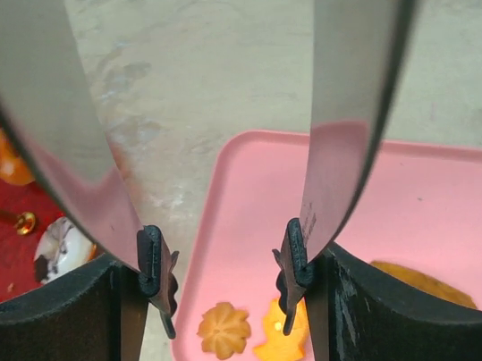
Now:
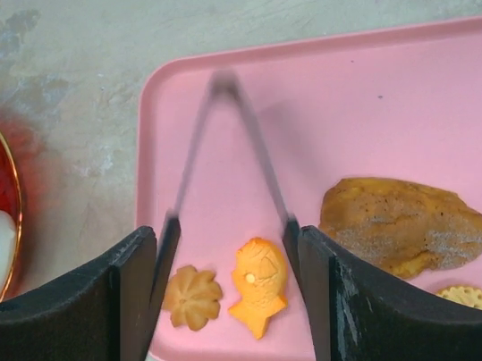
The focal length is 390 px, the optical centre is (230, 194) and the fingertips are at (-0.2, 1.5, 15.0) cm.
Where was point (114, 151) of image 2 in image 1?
[186, 191]
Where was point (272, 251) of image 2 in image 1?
[301, 307]
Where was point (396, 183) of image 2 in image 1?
[419, 275]
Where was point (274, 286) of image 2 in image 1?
[296, 337]
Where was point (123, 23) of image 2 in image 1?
[217, 90]
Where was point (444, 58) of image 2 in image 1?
[481, 179]
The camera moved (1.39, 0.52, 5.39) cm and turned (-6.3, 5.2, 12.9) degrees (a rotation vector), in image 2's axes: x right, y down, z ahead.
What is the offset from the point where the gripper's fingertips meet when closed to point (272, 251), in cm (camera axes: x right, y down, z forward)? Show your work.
In image 1: (301, 307)
Lens distortion: small
Corrected for the turn = (301, 307) rotated by (6.3, -5.2, -12.9) degrees = (282, 247)
Parallax in x = 282 - 272 = 10 px
Pixels from centre = 282 - 230 = 52 px
Depth = (focal length × move right - pixels from centre × move ahead) / parallax = (390 × 1.39 - 52 × 5.39) / 10 = (542.1 - 280.28) / 10 = 261.82 / 10 = 26.2 cm
Right of the camera = (x - centre x) × depth / focal length = (272 - 230) × 26.2 / 390 = 2.8 cm
Down from the camera = (y - centre y) × depth / focal length = (251 - 194) × 26.2 / 390 = 3.8 cm
Offset = (right, down, depth) - fingertips = (2.8, 3.8, 26.2) - (-0.2, 1.5, 15.0) = (3.0, 2.3, 11.2) cm
If I closed now, would that point be between the fingertips? no
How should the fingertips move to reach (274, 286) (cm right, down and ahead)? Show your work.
In image 1: (296, 337)
Lens distortion: small, but the shift is too small to rely on once the turn is undone
Estimated depth ≈ 24.9 cm
Right of the camera = (x - centre x) × depth / focal length = (274 - 230) × 24.9 / 390 = 2.8 cm
Down from the camera = (y - centre y) × depth / focal length = (286 - 194) × 24.9 / 390 = 5.9 cm
Offset = (right, down, depth) - fingertips = (2.8, 5.9, 24.9) - (-0.2, 1.5, 15.0) = (3.0, 4.4, 9.9) cm
If I closed now, would that point be between the fingertips? no
